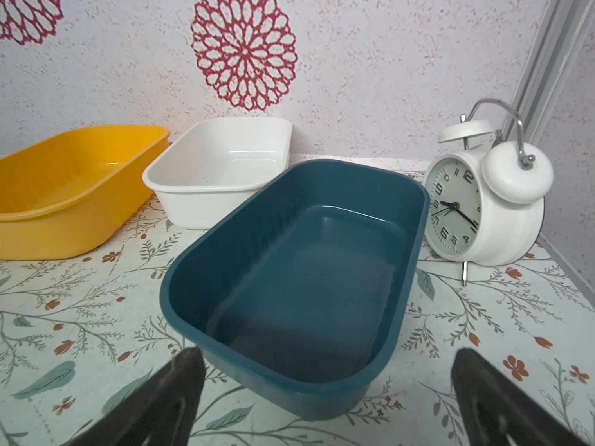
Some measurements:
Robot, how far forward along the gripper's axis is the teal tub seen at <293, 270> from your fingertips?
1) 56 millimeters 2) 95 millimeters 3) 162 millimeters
3)

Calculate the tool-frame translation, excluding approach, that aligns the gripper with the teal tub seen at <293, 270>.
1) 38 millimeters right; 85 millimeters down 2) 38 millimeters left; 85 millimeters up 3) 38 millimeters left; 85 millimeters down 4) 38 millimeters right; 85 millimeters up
3)

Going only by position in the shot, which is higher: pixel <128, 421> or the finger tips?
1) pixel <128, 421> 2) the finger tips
2)

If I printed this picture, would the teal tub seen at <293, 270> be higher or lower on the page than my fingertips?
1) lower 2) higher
2)

